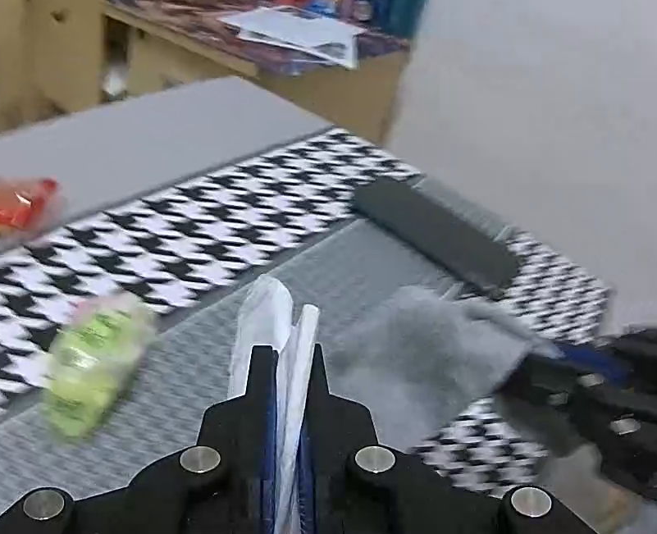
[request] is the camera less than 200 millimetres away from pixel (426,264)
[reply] No
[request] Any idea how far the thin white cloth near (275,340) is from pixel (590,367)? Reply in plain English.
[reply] The thin white cloth near (275,340) and pixel (590,367) are 120 millimetres apart.
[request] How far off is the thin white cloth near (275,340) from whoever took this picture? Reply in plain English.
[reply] From the lens, the thin white cloth near (275,340) is about 123 millimetres away.
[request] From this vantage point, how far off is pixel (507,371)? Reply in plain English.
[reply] The distance between the lens and pixel (507,371) is 171 millimetres.
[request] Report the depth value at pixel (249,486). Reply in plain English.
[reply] The distance between the camera and pixel (249,486) comes out to 80 millimetres.
